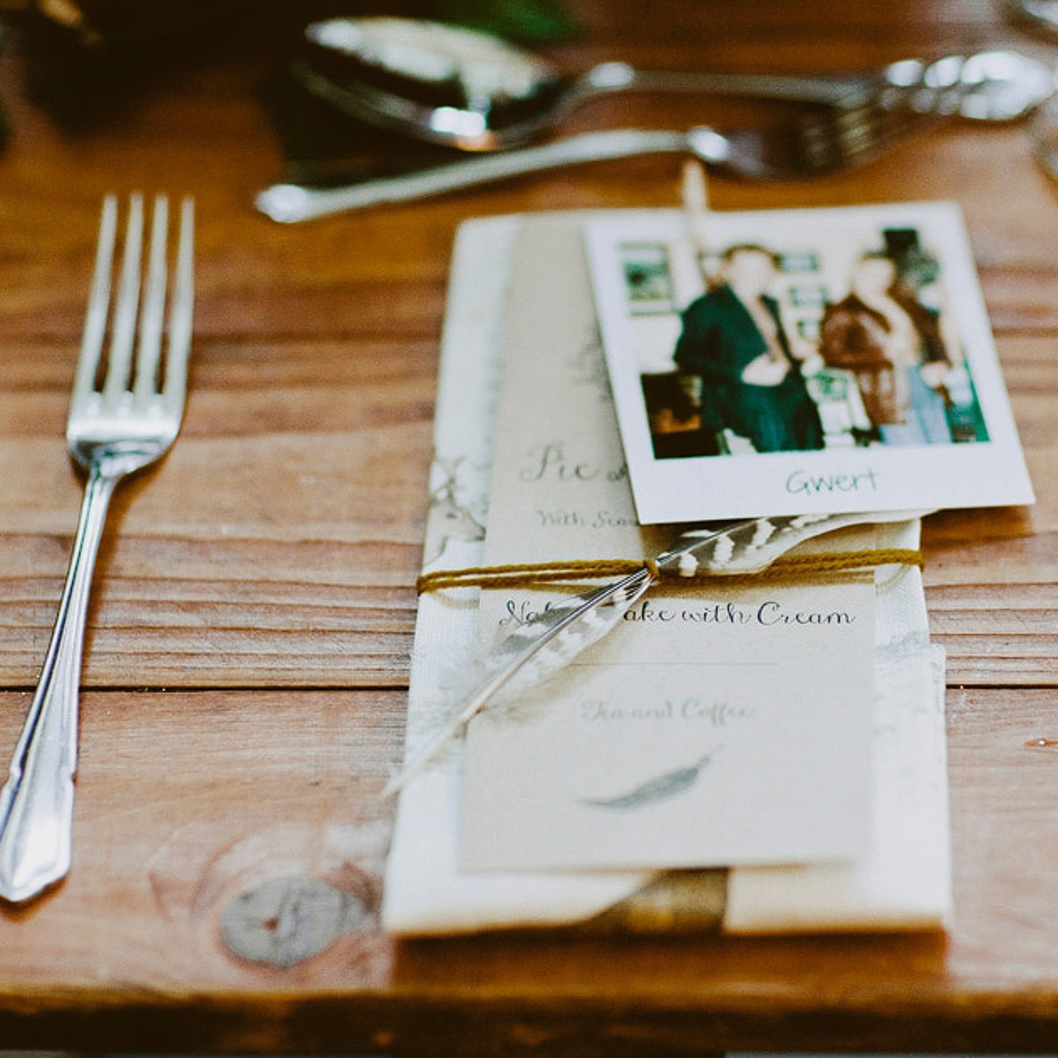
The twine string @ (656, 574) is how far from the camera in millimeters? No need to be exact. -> 401 mm
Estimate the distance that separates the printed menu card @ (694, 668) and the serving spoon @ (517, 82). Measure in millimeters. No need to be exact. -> 216 mm
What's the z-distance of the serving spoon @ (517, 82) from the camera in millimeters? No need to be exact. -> 523 mm
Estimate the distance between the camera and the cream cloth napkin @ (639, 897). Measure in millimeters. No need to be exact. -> 357 mm
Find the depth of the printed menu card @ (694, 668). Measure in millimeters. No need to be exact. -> 388 mm
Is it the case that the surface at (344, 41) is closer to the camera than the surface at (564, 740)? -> No
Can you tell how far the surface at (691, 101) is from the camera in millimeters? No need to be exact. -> 538 mm
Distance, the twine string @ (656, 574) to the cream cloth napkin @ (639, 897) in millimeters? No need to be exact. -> 77 mm
